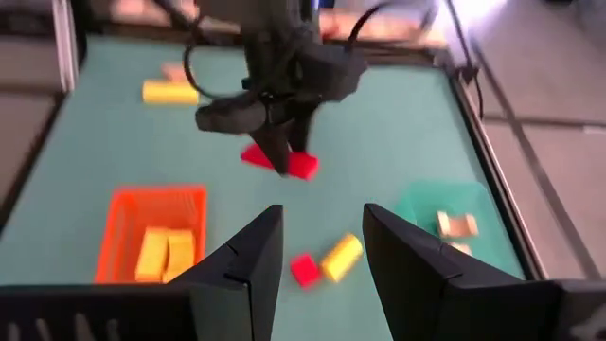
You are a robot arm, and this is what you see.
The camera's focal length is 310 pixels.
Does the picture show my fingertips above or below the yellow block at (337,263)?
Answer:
Above
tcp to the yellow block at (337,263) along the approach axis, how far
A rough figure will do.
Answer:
Approximately 24 centimeters
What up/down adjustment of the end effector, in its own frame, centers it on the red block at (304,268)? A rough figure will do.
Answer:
21 centimeters down
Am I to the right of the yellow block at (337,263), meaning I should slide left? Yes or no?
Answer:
No
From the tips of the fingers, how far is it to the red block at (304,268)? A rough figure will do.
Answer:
Approximately 31 centimeters
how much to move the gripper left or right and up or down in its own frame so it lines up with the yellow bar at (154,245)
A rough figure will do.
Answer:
20 centimeters to the left, then 17 centimeters down
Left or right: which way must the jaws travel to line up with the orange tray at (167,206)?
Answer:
Left
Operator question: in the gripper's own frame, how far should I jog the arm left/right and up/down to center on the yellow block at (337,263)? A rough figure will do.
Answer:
4 centimeters to the right, then 20 centimeters down
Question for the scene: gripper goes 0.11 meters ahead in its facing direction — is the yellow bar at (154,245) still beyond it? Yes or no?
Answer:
Yes
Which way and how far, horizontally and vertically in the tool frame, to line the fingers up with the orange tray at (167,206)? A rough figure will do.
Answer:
19 centimeters to the left, then 14 centimeters down
